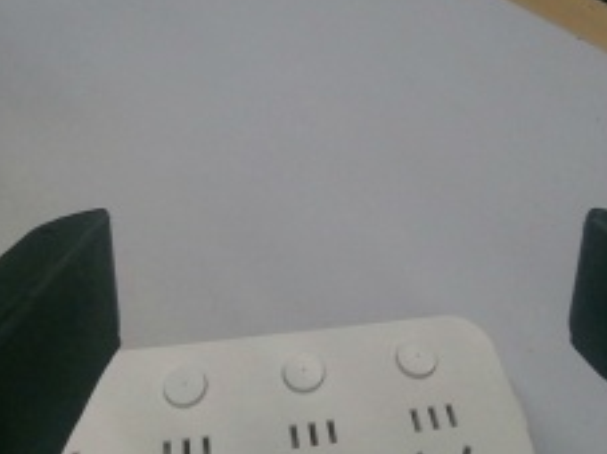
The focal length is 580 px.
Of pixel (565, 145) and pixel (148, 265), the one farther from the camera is pixel (565, 145).
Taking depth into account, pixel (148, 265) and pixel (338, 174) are 11 centimetres apart.
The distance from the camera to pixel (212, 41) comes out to 39 centimetres.
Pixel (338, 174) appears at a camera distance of 32 centimetres.
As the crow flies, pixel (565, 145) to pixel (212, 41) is 23 centimetres.
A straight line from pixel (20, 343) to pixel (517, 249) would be 27 centimetres long.
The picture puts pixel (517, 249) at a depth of 29 centimetres.
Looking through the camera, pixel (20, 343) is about 6 centimetres away.
